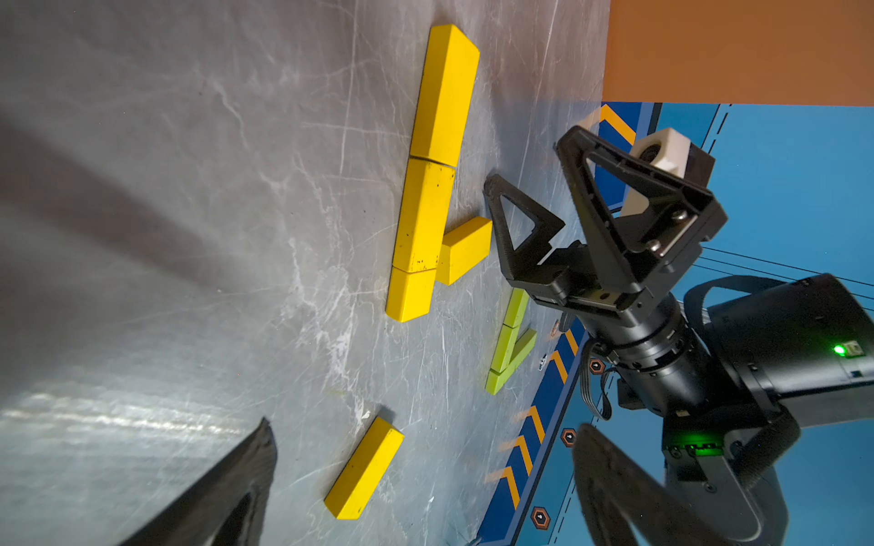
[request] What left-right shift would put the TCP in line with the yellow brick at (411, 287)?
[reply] 1.0 centimetres left
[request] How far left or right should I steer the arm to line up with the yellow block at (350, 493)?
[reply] 5.1 centimetres left
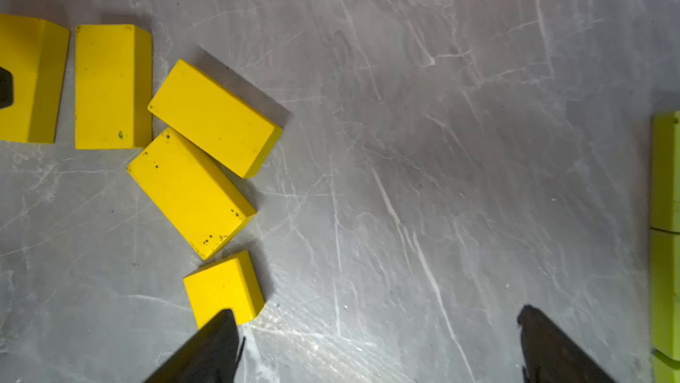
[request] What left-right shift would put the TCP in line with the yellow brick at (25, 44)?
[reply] 18.6 centimetres left
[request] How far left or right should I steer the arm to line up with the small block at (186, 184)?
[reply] 10.0 centimetres left
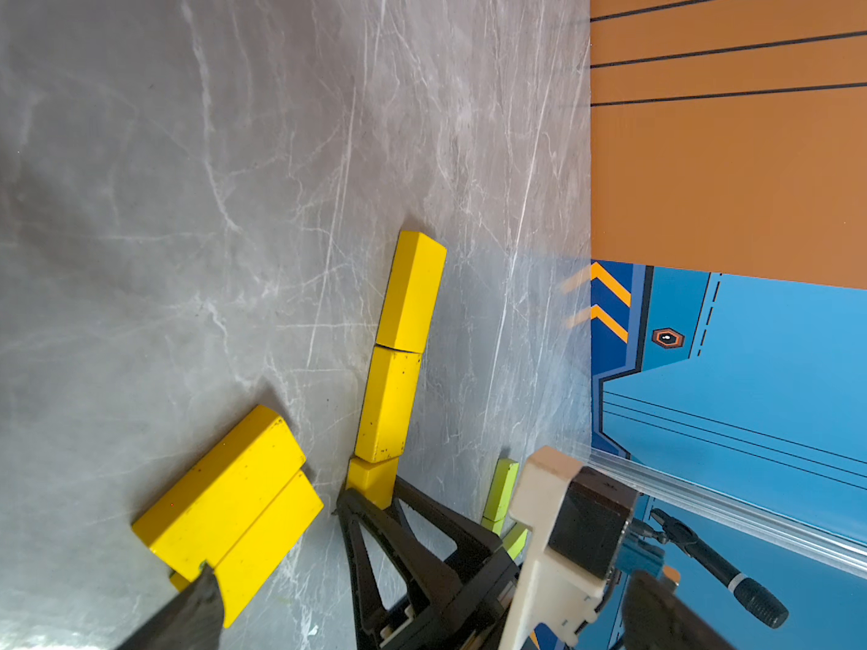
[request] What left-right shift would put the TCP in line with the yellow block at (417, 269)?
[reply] 0.5 centimetres left
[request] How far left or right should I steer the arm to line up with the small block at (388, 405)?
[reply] 2.1 centimetres left
